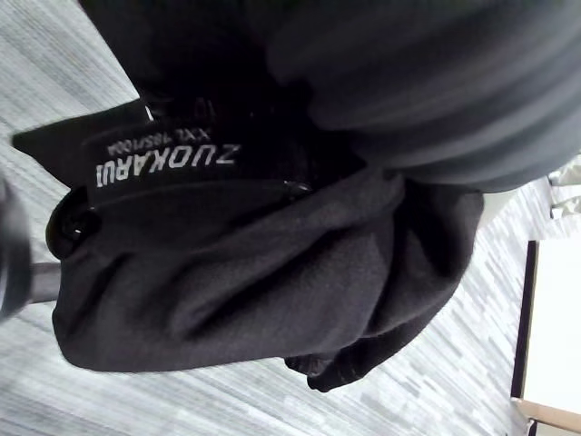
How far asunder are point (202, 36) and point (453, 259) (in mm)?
84

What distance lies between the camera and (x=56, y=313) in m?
0.074

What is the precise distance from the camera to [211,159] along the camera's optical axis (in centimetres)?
6.7

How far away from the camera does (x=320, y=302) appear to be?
7.1 centimetres

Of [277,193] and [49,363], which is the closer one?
[277,193]

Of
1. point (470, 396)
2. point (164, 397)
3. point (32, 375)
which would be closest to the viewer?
point (32, 375)

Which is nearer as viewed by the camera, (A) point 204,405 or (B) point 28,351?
(B) point 28,351

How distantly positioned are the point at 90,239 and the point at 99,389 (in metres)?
0.647

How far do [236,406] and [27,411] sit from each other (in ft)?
1.367

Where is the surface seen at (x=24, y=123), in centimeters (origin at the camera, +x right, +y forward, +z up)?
(-49.6, 49.3, 18.6)

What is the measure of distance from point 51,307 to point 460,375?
5.588 ft

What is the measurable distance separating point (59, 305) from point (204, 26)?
7.9 centimetres

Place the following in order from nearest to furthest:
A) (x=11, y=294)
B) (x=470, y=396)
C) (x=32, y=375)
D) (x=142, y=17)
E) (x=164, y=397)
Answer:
(x=142, y=17) → (x=11, y=294) → (x=32, y=375) → (x=164, y=397) → (x=470, y=396)

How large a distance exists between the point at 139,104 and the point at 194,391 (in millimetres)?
729

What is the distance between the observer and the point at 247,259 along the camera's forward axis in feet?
0.229

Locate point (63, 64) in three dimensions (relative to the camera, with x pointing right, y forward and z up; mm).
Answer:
(-461, 536, 320)

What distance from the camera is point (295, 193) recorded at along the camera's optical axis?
0.068m

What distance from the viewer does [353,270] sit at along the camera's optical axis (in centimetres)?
7.2

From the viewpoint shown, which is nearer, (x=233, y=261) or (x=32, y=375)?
(x=233, y=261)

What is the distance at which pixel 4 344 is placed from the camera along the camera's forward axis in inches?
18.06

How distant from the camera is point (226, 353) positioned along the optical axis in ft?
0.244

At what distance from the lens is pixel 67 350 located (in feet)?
0.239

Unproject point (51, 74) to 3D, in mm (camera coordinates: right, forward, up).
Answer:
(-473, 523, 293)
